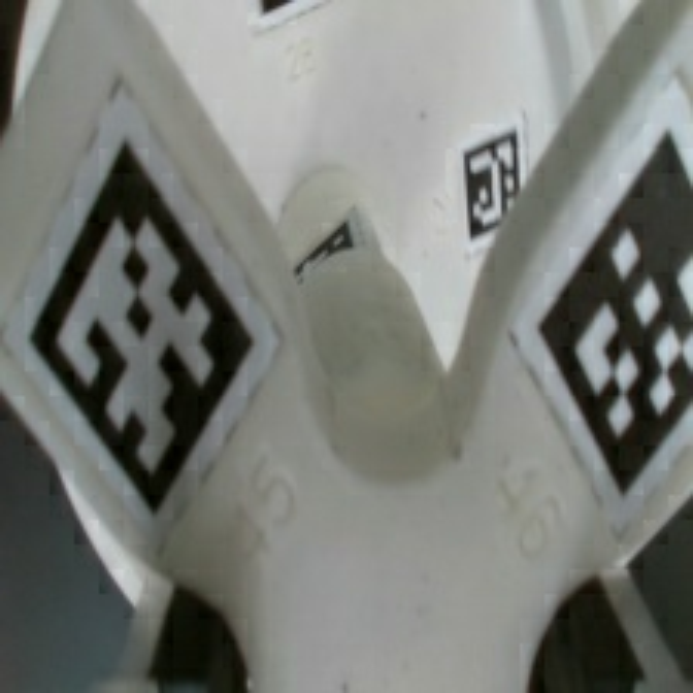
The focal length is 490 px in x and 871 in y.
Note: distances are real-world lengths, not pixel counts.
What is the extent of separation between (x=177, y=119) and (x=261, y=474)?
28mm

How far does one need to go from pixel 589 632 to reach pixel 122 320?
0.07m

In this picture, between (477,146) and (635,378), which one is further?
(477,146)

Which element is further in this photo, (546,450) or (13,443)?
(13,443)

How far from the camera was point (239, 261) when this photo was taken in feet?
0.20

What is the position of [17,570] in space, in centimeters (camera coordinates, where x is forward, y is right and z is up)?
(19.3, -13.2, -5.1)

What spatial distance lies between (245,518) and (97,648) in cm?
17.6

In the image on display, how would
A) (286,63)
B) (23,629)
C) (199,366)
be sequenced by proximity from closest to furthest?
(199,366) → (286,63) → (23,629)

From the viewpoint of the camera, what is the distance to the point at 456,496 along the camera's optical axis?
0.07 m

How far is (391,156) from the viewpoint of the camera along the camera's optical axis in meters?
0.17

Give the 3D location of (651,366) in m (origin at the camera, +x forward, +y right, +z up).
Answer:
(0.063, 0.039, -0.002)

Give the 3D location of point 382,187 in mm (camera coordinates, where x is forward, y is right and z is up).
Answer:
(177, 11, 31)

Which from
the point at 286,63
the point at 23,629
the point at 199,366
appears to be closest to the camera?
the point at 199,366

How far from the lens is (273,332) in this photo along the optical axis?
62 mm

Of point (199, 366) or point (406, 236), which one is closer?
point (199, 366)

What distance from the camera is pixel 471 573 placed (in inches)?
2.78

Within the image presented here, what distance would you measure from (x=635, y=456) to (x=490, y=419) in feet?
0.07

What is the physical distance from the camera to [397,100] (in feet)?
0.56

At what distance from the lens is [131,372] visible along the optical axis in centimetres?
6.1

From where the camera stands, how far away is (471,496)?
0.223ft

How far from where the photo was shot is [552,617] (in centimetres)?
7.3
